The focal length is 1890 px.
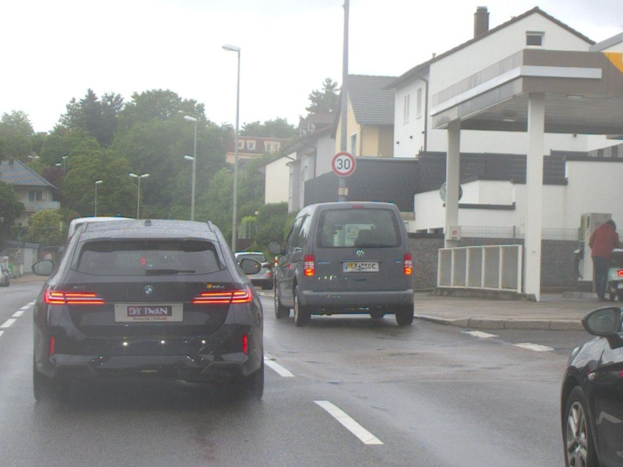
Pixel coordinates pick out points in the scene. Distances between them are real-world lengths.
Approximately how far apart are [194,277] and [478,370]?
567 cm

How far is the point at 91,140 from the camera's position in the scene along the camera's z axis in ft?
46.9

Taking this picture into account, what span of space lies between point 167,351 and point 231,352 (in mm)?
485

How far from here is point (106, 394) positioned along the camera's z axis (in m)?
14.2

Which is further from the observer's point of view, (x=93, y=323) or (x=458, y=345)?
(x=458, y=345)

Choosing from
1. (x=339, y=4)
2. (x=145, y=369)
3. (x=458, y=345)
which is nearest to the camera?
(x=145, y=369)

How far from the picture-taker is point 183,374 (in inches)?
561

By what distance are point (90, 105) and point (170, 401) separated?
2.32 meters

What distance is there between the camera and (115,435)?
1397cm

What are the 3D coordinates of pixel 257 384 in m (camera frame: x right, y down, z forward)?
(-0.41, 1.14, 14.31)

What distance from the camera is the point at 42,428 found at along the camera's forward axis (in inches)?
555

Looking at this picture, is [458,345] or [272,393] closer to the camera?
[272,393]

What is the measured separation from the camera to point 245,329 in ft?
47.0

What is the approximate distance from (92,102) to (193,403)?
239cm

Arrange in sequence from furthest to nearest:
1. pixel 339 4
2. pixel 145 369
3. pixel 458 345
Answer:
pixel 339 4 → pixel 458 345 → pixel 145 369

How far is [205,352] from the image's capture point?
14.3 metres

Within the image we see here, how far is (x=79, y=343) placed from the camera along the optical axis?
14.2m

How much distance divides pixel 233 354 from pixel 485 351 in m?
7.89

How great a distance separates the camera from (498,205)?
191 ft

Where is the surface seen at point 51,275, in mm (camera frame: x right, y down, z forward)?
(-2352, 379, 17069)

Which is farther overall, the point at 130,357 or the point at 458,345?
the point at 458,345

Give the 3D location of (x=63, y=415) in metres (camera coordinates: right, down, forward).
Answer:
(-1.88, 1.37, 14.28)

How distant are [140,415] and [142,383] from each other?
9.7 inches
